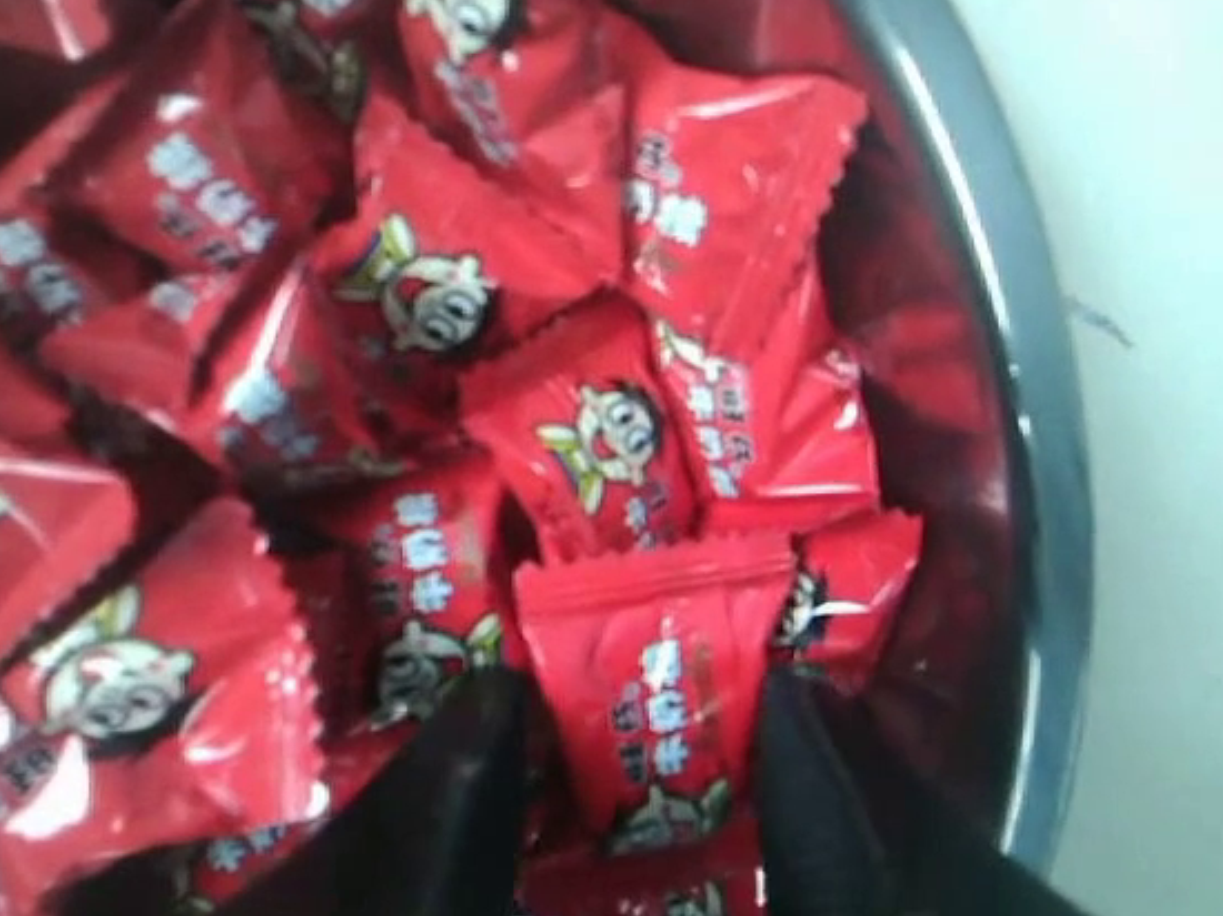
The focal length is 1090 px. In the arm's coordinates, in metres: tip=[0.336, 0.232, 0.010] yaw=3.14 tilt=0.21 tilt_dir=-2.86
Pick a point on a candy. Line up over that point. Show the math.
Candy: pixel (648, 659)
Spot straight below the gripper: (648, 742)
Offset right in the image ≈ 0.000 m
Offset up in the image ≈ 0.011 m
Image right, in the arm's axes = (cos(yaw), sin(yaw)) = (cos(3.14), sin(3.14)) = (-1.000, 0.002)
Image up, in the arm's axes = (-sin(yaw), cos(yaw)) = (-0.002, -1.000)
Move = offset right · image right + offset up · image up = 0.000 · (-1.000, 0.002) + 0.011 · (-0.002, -1.000) = (0.000, -0.011) m
New position = tip + move = (0.336, 0.232) + (0.000, -0.011) = (0.336, 0.221) m
Distance to move = √(0.000² + (-0.011)²) = 0.011 m
Lined up to begin with (within 0.02 m)? 0.011 < 0.02, so yes
